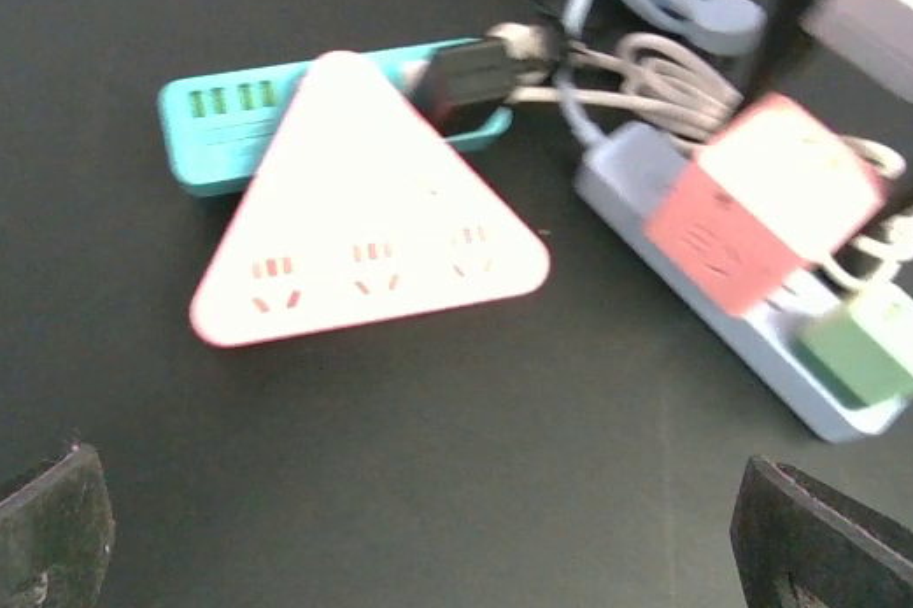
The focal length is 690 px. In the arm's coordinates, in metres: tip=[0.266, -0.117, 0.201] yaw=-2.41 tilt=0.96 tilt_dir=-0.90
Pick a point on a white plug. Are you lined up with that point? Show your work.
White plug: at (894, 13)
Spot straight below the gripper: (381, 591)
Gap right in the image ≈ 0.141 m
Gap up in the image ≈ 0.145 m
Image right, in the arm's axes = (cos(yaw), sin(yaw)) = (cos(-2.41), sin(-2.41)) = (-0.744, -0.668)
Image up, in the arm's axes = (-sin(yaw), cos(yaw)) = (0.668, -0.744)
Move = gap right × image right + gap up × image up = 0.141 × (-0.744, -0.668) + 0.145 × (0.668, -0.744) = (-0.008, -0.202) m
New position = tip + move = (0.266, -0.117) + (-0.008, -0.202) = (0.258, -0.319) m
Length of the move = √((-0.008)² + (-0.202)²) = 0.202 m
Lined up (within 0.02 m)? 0.202 ≥ 0.02, so no
